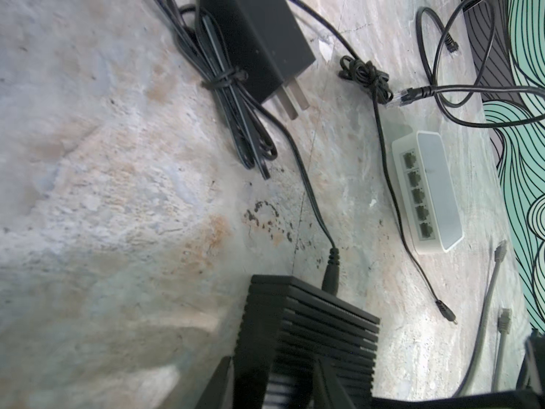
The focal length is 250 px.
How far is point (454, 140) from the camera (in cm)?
36.2
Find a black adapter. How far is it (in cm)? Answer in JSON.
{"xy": [268, 48], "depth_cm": 11.2}
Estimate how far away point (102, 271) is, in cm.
8.2
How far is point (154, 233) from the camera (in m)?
0.093
